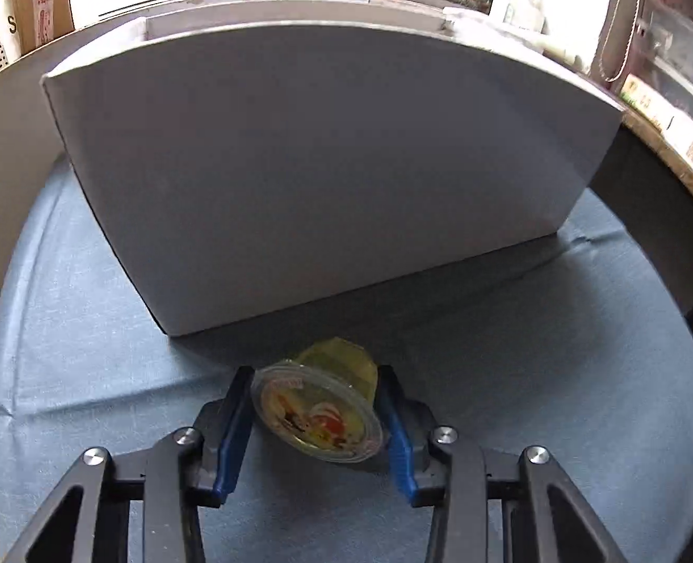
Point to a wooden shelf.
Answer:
(678, 163)

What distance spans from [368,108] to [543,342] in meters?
0.15

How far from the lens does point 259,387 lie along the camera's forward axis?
10.4 cm

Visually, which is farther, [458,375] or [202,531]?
[458,375]

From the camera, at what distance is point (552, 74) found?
9.2cm

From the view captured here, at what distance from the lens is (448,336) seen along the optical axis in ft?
0.50

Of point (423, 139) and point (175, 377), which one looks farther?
point (175, 377)

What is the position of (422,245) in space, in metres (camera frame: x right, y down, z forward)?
(0.037, -0.017, 0.153)

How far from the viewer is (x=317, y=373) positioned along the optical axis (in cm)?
9.7

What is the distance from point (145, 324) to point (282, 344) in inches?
2.71

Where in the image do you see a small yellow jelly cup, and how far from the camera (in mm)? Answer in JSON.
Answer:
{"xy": [319, 407], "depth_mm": 100}

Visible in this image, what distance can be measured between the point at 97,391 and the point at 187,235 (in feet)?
0.30

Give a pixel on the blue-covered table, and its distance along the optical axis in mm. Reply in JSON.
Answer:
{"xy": [532, 400], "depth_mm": 136}

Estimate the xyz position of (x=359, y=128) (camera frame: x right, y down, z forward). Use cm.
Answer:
(0.5, -4.5, 8.8)

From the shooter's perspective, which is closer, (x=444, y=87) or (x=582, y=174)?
(x=444, y=87)

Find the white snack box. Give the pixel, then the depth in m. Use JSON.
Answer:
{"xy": [322, 163], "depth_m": 0.093}

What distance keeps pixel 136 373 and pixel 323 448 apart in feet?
0.29

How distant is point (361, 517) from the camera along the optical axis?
0.321 ft

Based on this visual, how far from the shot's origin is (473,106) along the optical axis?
3.76 inches

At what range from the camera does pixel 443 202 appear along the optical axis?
0.13m

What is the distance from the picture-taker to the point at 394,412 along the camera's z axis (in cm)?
9.1
